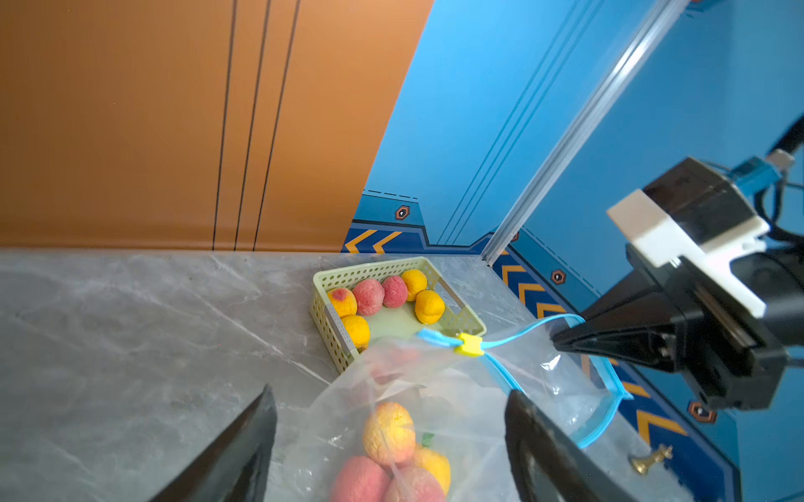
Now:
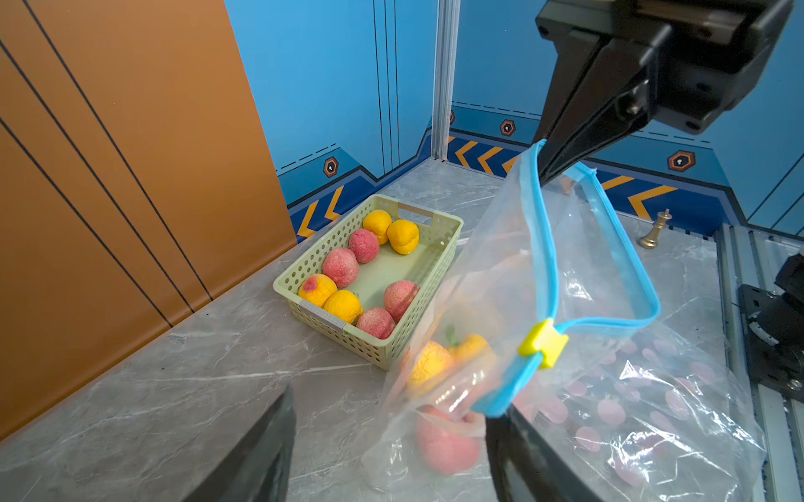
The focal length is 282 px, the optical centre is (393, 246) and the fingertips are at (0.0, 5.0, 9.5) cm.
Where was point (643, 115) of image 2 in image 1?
[670, 362]
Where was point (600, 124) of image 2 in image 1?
[632, 342]
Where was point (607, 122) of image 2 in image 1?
[639, 346]
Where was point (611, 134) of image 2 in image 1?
[638, 357]
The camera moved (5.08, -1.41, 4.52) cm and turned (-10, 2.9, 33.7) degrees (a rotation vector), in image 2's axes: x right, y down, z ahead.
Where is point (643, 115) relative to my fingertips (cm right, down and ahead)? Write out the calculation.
Same point in image 1: (670, 362)
Lens distortion: small, but non-square pixels can throw off triangulation
Estimated depth ≈ 16.6 cm
Right of the camera ≈ 14.8 cm
Down from the camera ≈ -7.2 cm
Offset = (right, down, depth) − fingertips = (14.8, -7.2, 16.6) − (0.0, 5.0, 9.5) = (14.8, -12.2, 7.1) cm
Would closing now pinch that exact spot? no
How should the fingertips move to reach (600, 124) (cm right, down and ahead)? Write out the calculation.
Same point in image 1: (632, 342)
Lens distortion: small, but non-square pixels can throw off triangulation
Estimated depth ≈ 17.6 cm
Right of the camera ≈ 13.0 cm
Down from the camera ≈ -7.1 cm
Offset = (right, down, depth) − fingertips = (13.0, -7.1, 17.6) − (0.0, 5.0, 9.5) = (13.0, -12.1, 8.1) cm
Would closing now pinch that exact spot? no
